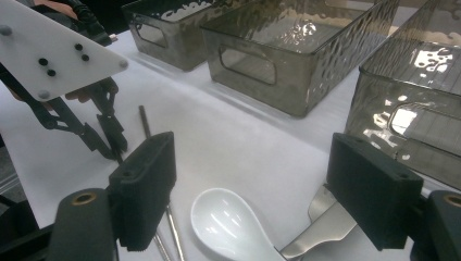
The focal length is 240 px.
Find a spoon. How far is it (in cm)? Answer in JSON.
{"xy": [226, 225], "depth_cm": 18.4}
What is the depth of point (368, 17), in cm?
27.2
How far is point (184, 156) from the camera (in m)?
0.242
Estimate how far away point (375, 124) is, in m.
0.197
